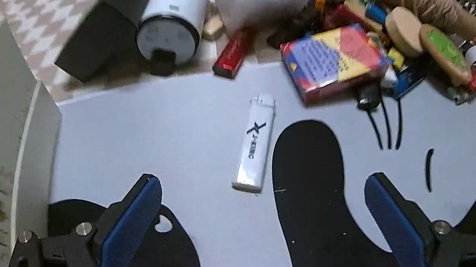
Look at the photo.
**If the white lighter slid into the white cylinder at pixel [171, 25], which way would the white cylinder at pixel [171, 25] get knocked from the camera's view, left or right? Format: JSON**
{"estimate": "left"}

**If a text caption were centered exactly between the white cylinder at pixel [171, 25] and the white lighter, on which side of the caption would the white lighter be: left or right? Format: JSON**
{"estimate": "right"}

